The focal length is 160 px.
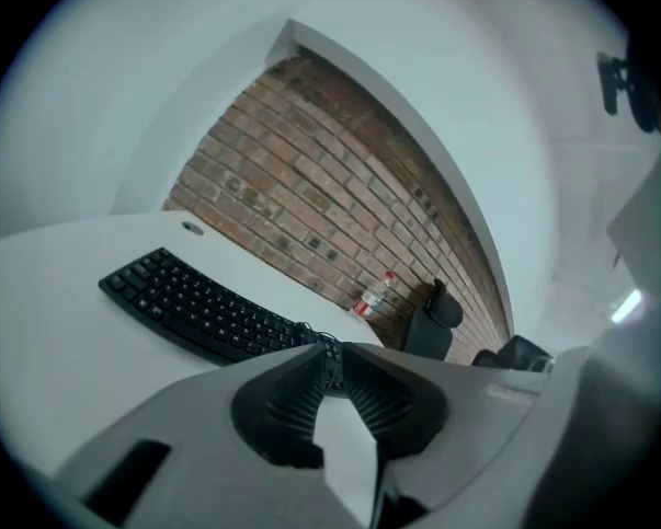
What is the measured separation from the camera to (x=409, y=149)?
0.57 m

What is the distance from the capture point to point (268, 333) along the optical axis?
0.750 ft

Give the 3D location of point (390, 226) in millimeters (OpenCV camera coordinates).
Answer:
(247, -158, 649)

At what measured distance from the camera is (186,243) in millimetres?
314

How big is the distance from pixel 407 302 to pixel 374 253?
344mm

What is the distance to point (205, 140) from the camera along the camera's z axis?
0.40 metres

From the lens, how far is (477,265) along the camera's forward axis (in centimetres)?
88.1

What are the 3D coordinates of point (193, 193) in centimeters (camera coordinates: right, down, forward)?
(-46.3, -24.3, 43.9)

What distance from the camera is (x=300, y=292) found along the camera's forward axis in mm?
547

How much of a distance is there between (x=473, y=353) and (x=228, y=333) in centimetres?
213.9

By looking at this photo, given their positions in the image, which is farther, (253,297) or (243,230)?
(243,230)

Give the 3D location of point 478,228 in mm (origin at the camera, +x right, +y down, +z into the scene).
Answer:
(751, -185, 667)

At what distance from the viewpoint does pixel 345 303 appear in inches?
27.23

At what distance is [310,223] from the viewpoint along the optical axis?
56.7cm

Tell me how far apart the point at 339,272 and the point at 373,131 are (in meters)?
0.57

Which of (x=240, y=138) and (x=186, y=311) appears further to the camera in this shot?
(x=240, y=138)

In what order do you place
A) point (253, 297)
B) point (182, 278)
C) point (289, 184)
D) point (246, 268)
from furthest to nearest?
point (289, 184)
point (246, 268)
point (253, 297)
point (182, 278)

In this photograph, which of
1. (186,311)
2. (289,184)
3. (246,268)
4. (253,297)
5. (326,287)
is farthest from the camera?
(326,287)

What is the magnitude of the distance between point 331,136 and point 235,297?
58.9cm

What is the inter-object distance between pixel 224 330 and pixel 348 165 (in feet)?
1.98

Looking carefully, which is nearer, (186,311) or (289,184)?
(186,311)

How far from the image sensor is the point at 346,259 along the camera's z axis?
25.07 inches

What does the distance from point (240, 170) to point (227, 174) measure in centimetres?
4.7
